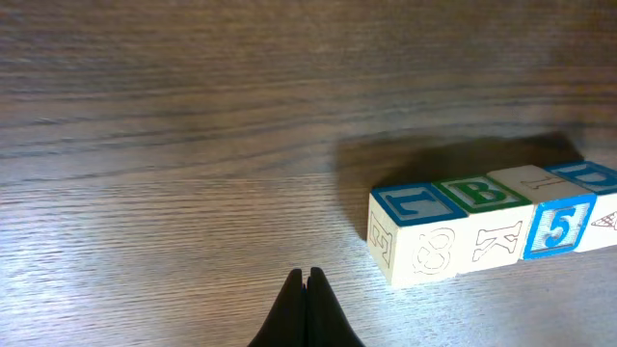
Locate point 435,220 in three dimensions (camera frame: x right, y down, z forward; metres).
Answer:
(0.051, 0.019, 0.126)

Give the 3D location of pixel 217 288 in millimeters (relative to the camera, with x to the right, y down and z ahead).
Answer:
(-46, 57, 156)

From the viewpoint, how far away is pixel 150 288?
0.489 ft

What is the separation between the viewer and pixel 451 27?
12.8 centimetres

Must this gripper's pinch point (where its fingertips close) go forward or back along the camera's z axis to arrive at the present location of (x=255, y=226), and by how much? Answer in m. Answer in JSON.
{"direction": "forward", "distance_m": 0.052}

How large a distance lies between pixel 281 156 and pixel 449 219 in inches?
2.93

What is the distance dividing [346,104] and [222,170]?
6.0cm

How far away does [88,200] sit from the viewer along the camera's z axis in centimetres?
12.7

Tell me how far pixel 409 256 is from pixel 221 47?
0.111m

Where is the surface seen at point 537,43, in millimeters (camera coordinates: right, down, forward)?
(102, -58, 138)

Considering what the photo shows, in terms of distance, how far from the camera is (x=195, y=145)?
0.127 metres

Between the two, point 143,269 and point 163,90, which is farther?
point 143,269

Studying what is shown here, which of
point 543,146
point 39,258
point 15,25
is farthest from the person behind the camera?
point 543,146

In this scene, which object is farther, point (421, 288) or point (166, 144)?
point (421, 288)

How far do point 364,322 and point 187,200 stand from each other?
0.127 meters

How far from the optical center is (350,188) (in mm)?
149

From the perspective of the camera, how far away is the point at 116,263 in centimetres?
14.0

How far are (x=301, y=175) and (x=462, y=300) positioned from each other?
13.9 centimetres

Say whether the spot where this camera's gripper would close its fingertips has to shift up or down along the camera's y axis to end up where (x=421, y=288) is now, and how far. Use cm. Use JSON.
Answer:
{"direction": "down", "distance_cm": 3.4}

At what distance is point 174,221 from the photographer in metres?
0.138

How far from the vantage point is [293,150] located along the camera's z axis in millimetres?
136

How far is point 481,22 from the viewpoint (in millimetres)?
130

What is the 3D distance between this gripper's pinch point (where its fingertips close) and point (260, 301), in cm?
8.1

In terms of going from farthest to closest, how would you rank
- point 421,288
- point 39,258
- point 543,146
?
point 421,288, point 543,146, point 39,258

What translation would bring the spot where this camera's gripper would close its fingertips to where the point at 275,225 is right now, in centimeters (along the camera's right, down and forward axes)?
(-1.5, -1.0, 5.4)

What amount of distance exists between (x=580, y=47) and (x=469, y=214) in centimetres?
9.7

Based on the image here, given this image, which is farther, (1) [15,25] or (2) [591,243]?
(2) [591,243]
